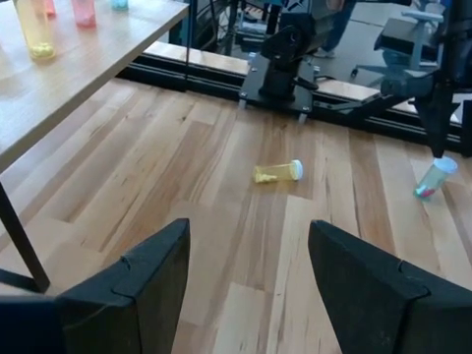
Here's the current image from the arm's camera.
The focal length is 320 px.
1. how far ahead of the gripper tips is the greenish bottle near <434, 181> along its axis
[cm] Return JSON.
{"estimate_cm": 28.8}
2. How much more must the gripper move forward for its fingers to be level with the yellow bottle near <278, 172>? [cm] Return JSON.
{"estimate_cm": 30.3}
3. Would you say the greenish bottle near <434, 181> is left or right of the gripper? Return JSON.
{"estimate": "right"}
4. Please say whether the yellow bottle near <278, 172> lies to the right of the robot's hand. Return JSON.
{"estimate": true}
